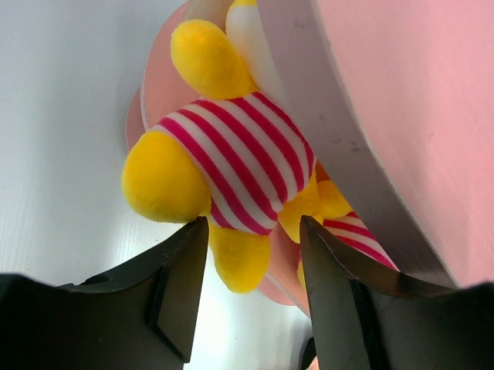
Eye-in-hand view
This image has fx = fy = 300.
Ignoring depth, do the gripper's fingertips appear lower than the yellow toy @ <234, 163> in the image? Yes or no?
yes

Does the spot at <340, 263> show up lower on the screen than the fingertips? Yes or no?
yes

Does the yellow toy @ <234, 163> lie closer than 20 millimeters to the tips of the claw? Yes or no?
no

